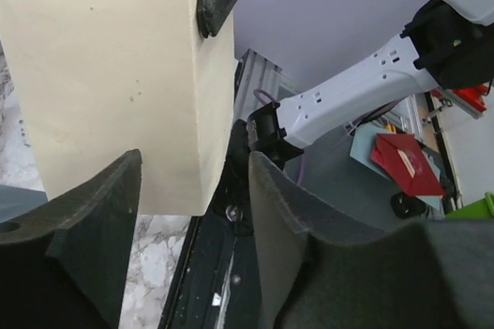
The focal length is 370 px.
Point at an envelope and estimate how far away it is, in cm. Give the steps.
Pixel: (396, 153)
Opposite edges: (378, 134), (439, 195)
Size in pixels = √((439 − 378)² + (195 − 134)²) = 86 px
Real size ≈ 18.8 cm
Distance from the camera = focal length × real size / size in pixels = 370 × 18.8 / 86 = 80.9 cm
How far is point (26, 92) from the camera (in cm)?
14.2
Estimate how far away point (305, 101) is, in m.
0.506
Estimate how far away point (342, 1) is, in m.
0.713
